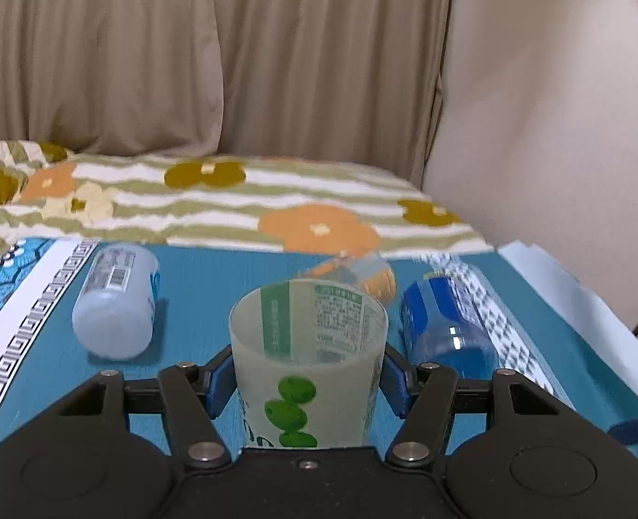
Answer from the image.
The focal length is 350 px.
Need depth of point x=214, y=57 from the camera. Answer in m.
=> The camera is 1.032m from point x=214, y=57.
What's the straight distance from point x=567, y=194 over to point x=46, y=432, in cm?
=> 102.2cm
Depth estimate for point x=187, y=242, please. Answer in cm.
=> Approximately 71.7cm.
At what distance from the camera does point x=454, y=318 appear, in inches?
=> Point x=454, y=318 sits about 8.6in away.
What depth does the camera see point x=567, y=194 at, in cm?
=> I'd say 74.1cm.
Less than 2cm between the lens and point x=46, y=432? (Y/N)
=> N
